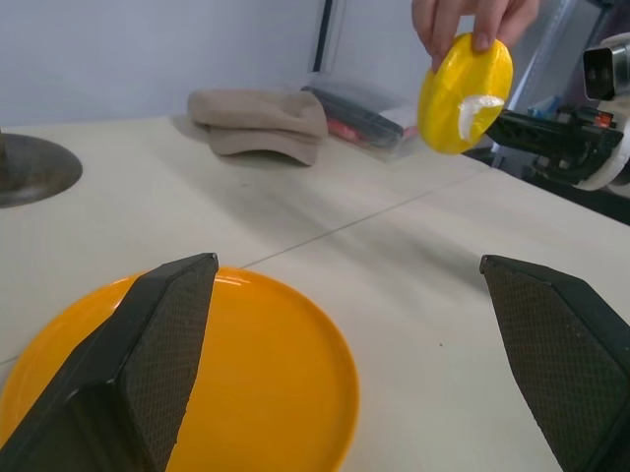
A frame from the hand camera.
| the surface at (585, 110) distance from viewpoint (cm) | 31 |
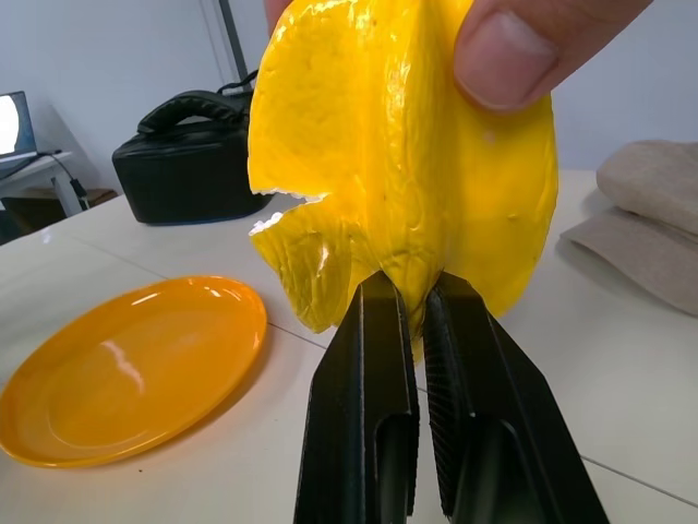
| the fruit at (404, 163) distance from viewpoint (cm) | 8 |
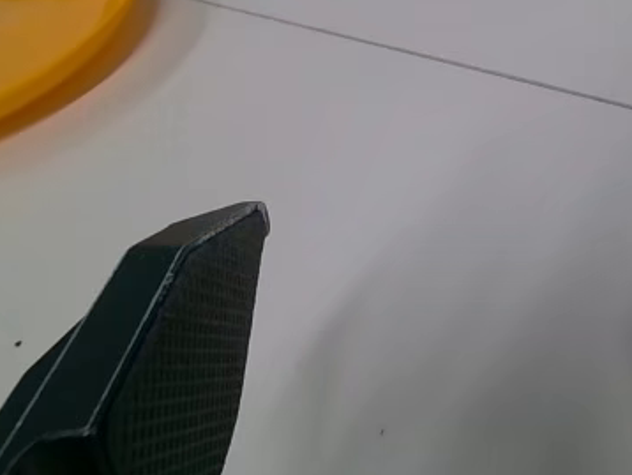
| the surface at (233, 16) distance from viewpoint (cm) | 33 |
